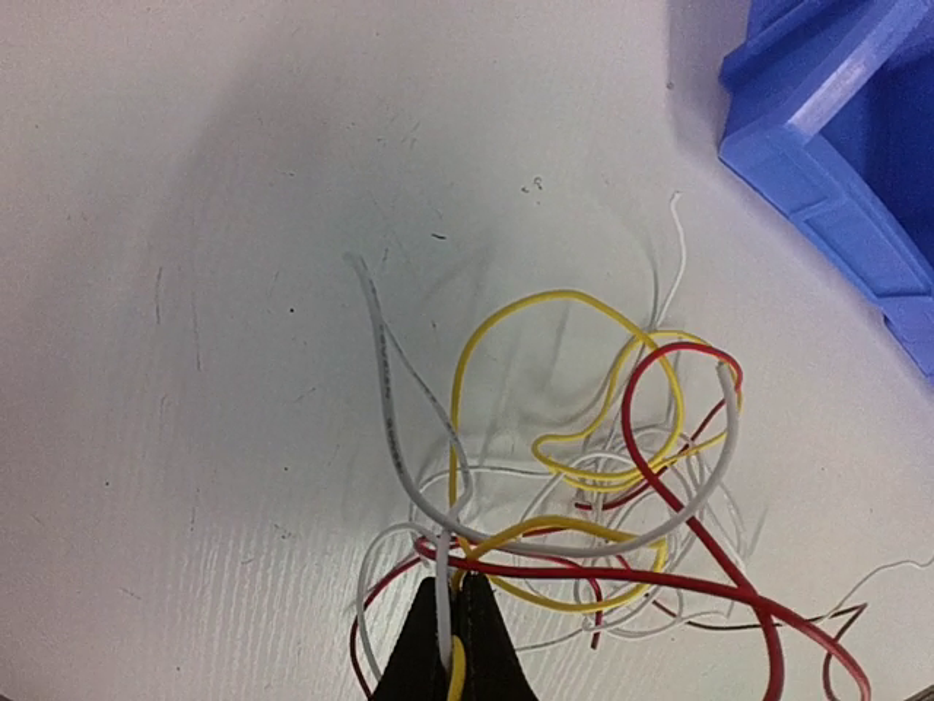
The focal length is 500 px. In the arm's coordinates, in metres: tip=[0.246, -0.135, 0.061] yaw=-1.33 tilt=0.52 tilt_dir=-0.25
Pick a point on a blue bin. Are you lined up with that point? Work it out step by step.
Blue bin: at (828, 81)
Going straight down, the gripper lands at: (402, 510)
Offset right in the picture ≈ 0.114 m
Offset up in the picture ≈ 0.133 m
Picture right, in the arm's axes = (cos(yaw), sin(yaw)) = (cos(-1.33), sin(-1.33)) = (0.238, -0.971)
Picture up, in the arm's axes = (-sin(yaw), cos(yaw)) = (0.971, 0.238)
Move = offset right · picture right + offset up · picture up = 0.114 · (0.238, -0.971) + 0.133 · (0.971, 0.238) = (0.156, -0.079) m
New position = tip + move = (0.246, -0.135) + (0.156, -0.079) = (0.402, -0.214) m
Length of the move = √(0.156² + (-0.079)²) = 0.175 m
Lined up (within 0.02 m)? 0.175 ≥ 0.02, so no
